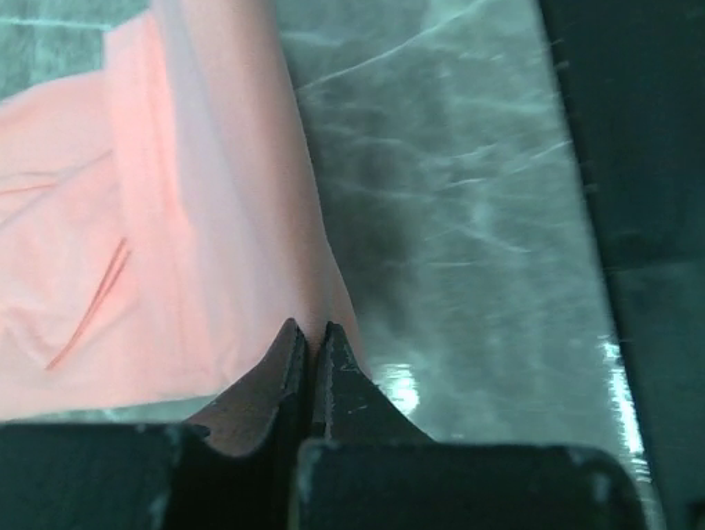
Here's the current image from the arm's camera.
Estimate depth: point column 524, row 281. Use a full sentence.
Point column 524, row 281 appears at a camera distance of 26.8 centimetres.
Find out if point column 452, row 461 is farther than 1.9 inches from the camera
No.
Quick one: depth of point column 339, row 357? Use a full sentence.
Relative to the camera, point column 339, row 357 sits at a depth of 11.4 centimetres.
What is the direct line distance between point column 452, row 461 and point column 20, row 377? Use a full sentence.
Point column 452, row 461 and point column 20, row 377 sit about 37.0 centimetres from each other.
